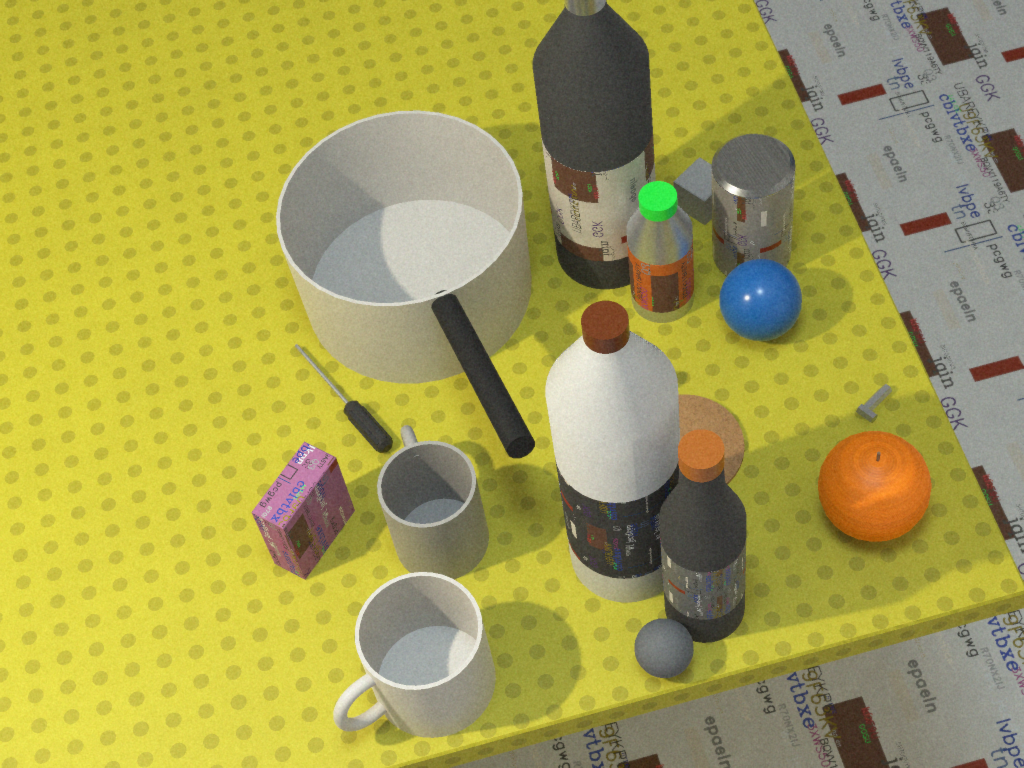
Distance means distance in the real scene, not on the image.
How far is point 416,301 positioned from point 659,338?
0.22 m

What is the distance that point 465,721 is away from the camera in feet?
4.31

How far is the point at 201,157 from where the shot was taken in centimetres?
165.1

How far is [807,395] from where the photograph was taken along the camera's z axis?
1.45 meters

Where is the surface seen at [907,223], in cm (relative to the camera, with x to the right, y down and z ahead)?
(54.3, -22.0, 247.2)

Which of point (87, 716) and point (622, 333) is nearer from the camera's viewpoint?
point (622, 333)

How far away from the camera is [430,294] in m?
1.53

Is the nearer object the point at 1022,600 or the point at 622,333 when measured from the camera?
the point at 622,333

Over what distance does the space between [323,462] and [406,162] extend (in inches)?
12.59

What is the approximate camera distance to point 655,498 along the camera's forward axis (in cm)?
124.5

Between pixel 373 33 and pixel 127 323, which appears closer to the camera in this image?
pixel 127 323

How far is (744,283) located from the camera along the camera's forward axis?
1.44 m

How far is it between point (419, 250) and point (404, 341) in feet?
0.49

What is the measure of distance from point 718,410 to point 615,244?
160 millimetres

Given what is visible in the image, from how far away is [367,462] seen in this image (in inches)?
57.29

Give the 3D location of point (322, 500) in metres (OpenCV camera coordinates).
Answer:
(-0.144, 0.089, 1.371)

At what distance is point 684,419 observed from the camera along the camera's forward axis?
1443 millimetres
